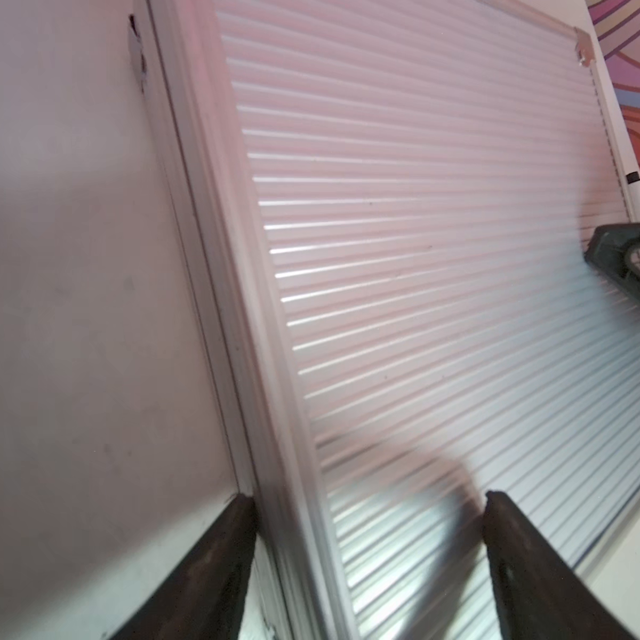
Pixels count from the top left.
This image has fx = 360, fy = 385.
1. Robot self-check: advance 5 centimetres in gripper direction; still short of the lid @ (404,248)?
No.
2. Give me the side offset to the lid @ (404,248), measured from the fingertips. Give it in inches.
Best guess: 0.4 inches to the right.
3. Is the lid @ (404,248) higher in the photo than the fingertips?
Yes.
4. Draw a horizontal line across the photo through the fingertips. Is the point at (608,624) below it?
Yes.
